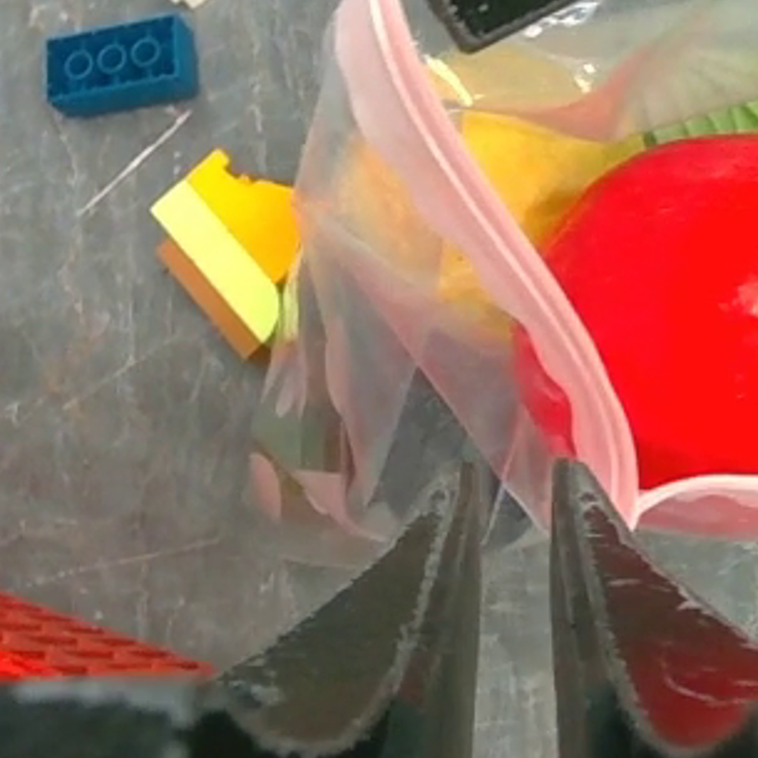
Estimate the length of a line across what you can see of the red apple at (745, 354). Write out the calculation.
Physical span ≈ 6.0 cm
Edge pixels: (744, 474), (748, 136)
Apparent span = √((748 - 744)² + (474 - 136)²) = 338 px
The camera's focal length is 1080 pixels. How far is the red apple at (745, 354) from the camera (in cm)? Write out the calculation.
Depth = focal length · physical span / apparent span = 1080 · 6.0 / 338 = 19.2 cm
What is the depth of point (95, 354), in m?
0.47
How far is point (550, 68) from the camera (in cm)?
18.3
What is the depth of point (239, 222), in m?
0.44
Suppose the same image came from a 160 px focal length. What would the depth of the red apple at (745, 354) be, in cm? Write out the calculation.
Depth = focal length · physical span / apparent span = 160 · 6.0 / 338 = 2.8 cm
